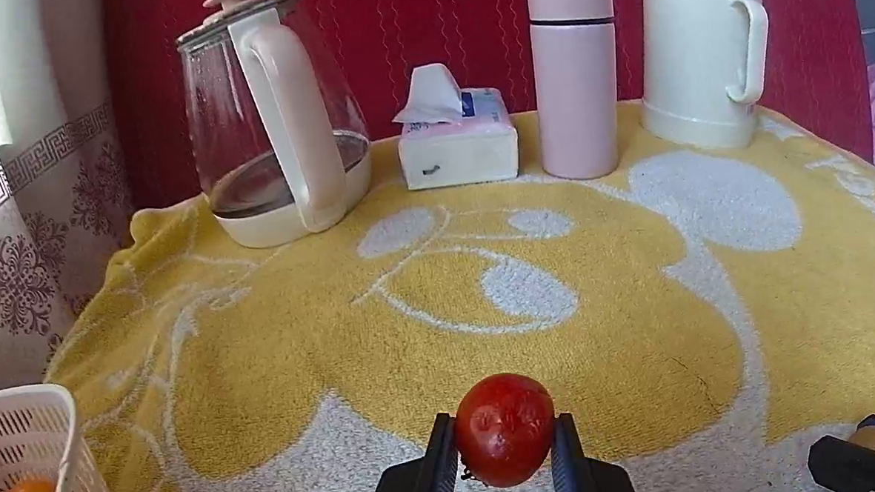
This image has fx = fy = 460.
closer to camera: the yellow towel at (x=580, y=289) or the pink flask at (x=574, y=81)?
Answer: The yellow towel is nearer.
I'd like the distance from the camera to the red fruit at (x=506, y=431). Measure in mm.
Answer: The depth is 109 millimetres.
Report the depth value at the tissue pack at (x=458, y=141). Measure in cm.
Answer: Somewhere near 33.5 centimetres.
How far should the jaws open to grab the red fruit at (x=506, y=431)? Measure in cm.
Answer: Something like 2.5 centimetres.
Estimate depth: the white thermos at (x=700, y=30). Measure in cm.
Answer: The white thermos at (x=700, y=30) sits about 32.6 centimetres away.
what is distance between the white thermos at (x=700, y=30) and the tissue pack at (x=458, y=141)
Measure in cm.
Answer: roughly 24.7 centimetres
